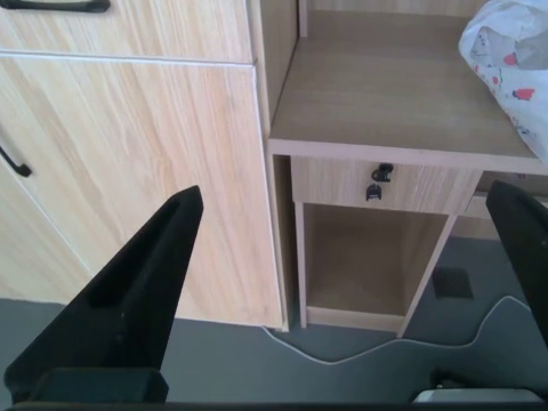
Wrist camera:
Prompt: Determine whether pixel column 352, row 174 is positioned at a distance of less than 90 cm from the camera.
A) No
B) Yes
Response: B

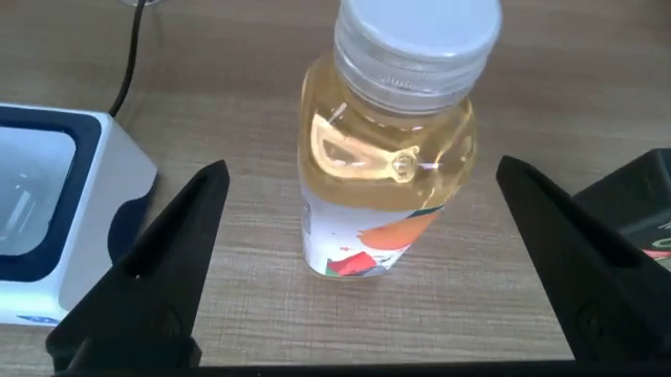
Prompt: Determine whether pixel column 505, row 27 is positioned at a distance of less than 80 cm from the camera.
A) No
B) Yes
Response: B

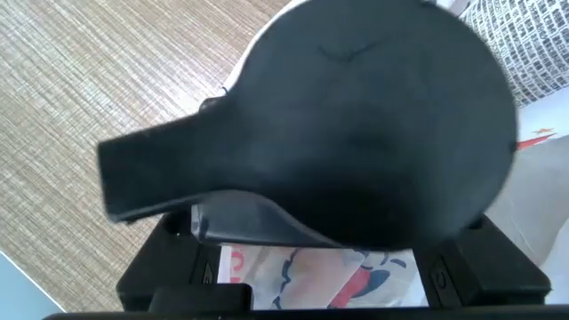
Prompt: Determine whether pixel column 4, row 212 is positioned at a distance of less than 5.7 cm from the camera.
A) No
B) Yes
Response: A

